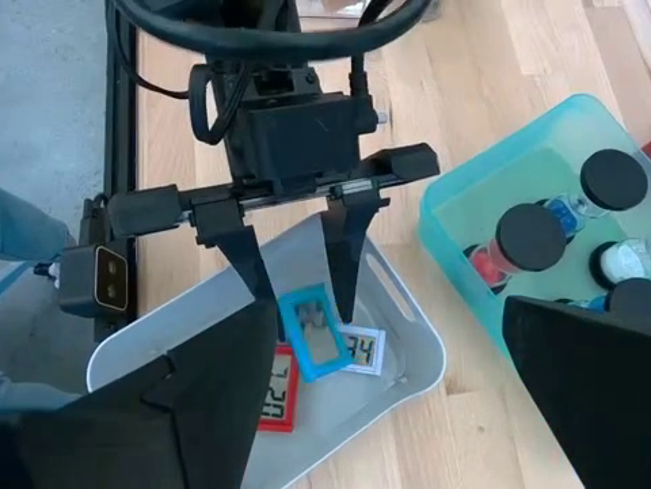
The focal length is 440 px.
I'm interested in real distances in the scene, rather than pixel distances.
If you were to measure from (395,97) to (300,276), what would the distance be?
20.0 centimetres

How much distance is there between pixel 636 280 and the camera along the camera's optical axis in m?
0.27

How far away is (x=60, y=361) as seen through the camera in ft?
3.55

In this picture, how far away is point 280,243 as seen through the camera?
12.23 inches

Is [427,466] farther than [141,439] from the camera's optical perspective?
Yes

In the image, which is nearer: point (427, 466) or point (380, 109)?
point (427, 466)

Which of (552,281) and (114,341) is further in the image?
(552,281)

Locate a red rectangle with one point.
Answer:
(273, 391)

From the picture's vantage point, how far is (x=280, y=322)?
1.059ft

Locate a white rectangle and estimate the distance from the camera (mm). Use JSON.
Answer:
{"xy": [364, 352], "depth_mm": 341}

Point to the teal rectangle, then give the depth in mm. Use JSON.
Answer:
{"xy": [309, 333], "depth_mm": 331}

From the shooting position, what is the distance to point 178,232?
0.39 meters

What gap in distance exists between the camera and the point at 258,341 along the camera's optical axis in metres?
0.09

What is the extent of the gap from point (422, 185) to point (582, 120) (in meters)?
0.15

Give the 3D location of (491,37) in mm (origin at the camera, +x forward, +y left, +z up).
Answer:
(451, -175, 218)

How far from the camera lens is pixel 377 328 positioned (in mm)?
359

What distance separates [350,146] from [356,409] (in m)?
0.23

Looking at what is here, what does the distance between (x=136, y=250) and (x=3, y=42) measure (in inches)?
55.59

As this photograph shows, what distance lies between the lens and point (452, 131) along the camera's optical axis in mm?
418

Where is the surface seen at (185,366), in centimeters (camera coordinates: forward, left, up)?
(7.2, 2.2, -1.9)

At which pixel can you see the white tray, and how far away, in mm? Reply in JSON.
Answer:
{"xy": [210, 304], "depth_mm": 333}
